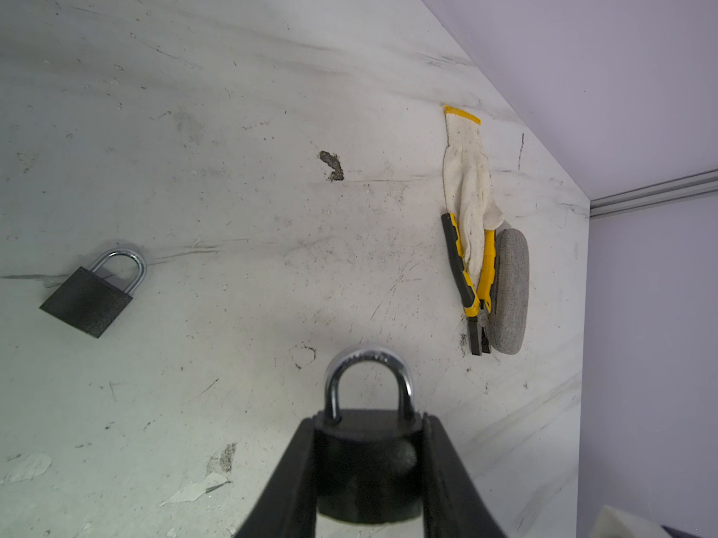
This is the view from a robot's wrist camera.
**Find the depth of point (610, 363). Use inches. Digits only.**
22.6

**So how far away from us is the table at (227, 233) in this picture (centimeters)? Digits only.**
24.1

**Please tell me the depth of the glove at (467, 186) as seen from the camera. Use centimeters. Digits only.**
37.9

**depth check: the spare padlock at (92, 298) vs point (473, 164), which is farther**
point (473, 164)

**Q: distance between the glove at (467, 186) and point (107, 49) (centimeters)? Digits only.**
35.4

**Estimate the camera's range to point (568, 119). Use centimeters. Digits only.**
50.7

